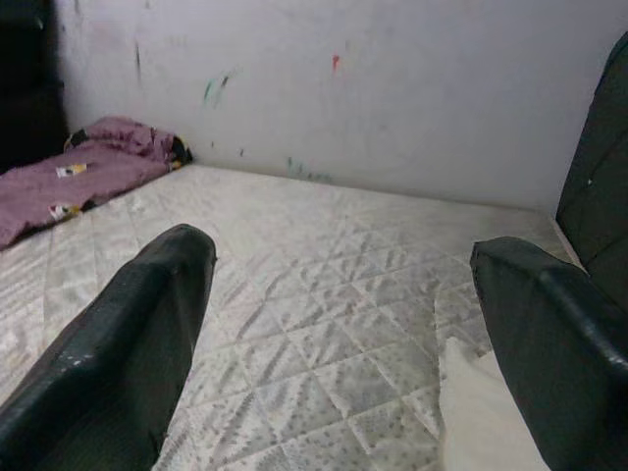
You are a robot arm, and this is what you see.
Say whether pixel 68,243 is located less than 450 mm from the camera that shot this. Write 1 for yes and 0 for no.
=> 0
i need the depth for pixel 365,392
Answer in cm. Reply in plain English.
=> The depth of pixel 365,392 is 58.4 cm.
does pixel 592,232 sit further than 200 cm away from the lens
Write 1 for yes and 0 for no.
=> 0
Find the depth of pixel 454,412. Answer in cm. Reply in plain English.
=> From the lens, pixel 454,412 is about 48.2 cm away.
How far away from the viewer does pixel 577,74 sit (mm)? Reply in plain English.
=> The range from the camera to pixel 577,74 is 989 mm.
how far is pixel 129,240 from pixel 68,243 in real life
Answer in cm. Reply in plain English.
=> The direct distance between pixel 68,243 and pixel 129,240 works out to 14.0 cm.
